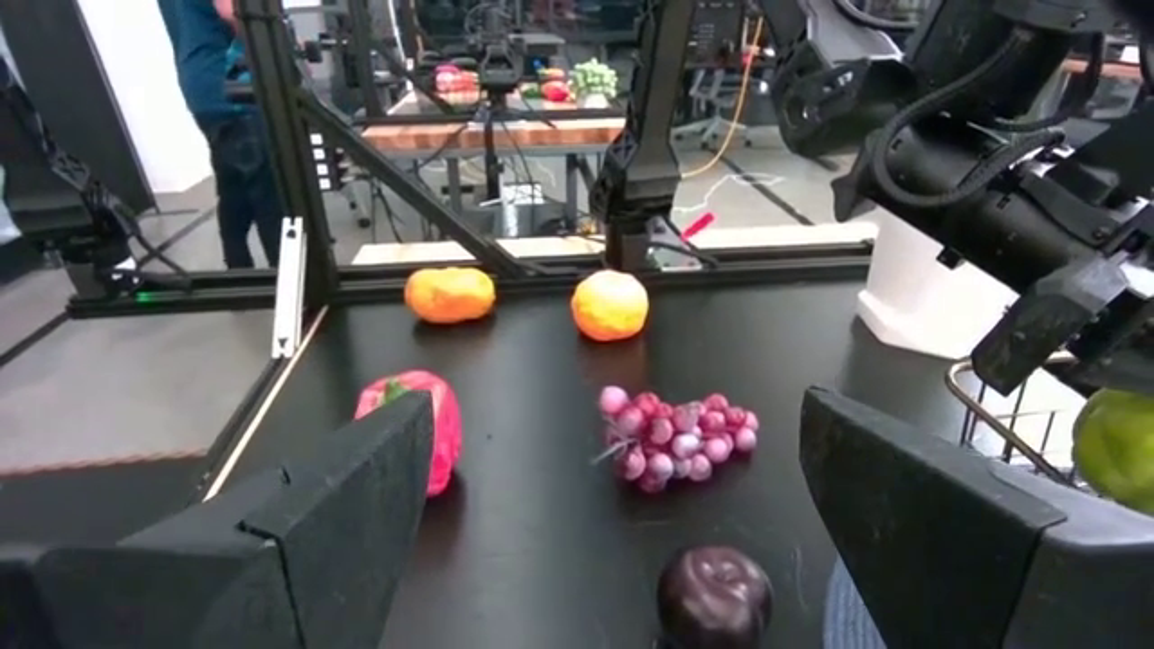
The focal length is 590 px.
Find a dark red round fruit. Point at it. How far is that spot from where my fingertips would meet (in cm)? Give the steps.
Where the fingertips would meet: pixel (629, 419), depth ≈ 10.9 cm
Dark red round fruit: pixel (714, 592), depth ≈ 28.5 cm
Forward = object depth - fingertip depth = 28.5 - 10.9 = 17.6 cm
Right of the fingertips ≈ 5.9 cm
Down from the fingertips ≈ 11.5 cm
Total distance = sqrt(forward^2 + right^2 + down^2) = sqrt(17.6^2 + 5.9^2 + 11.5^2) = 21.8 cm
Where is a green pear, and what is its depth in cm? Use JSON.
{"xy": [1115, 417], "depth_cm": 26.6}
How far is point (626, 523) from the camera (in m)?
0.385
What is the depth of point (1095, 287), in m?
0.204
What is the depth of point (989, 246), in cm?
27.4
